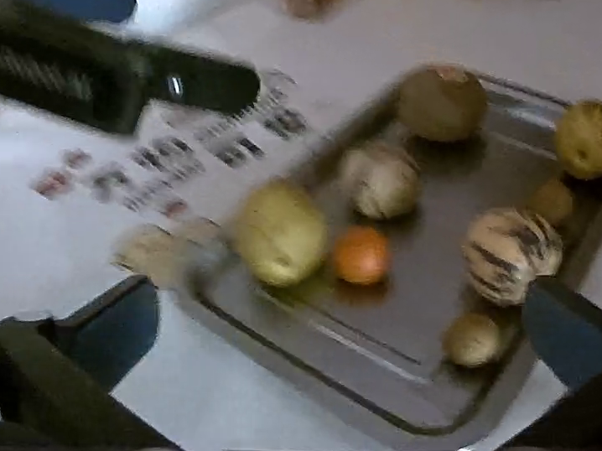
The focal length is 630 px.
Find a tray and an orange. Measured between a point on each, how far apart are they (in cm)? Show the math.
Tray: at (418, 309), depth ≈ 33.5 cm
Orange: at (360, 255), depth ≈ 33.9 cm
Gap across the image ≈ 4.5 cm
Depth gap = 33.9 - 33.5 = 0.4 cm
Straight-line distance = sqrt(gap across the image^2 + depth gap^2) = sqrt(4.5^2 + 0.4^2) = 4.5 cm
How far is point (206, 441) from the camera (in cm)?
27.5
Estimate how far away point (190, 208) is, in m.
0.412
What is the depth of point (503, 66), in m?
0.536
